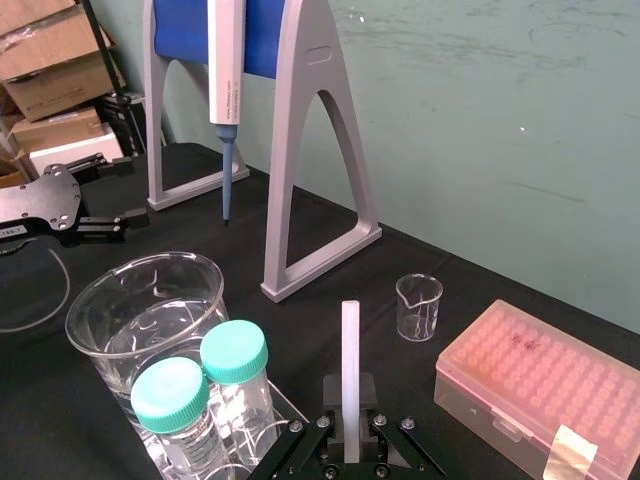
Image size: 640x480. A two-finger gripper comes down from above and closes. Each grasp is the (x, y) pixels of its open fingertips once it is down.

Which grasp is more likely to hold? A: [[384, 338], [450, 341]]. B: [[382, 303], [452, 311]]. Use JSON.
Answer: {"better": "B", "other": "slips"}

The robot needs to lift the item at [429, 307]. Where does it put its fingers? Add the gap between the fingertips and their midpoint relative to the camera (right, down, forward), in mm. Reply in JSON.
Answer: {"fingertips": [[383, 308], [450, 317]], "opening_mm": 60, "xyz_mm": [84, 60, 356]}

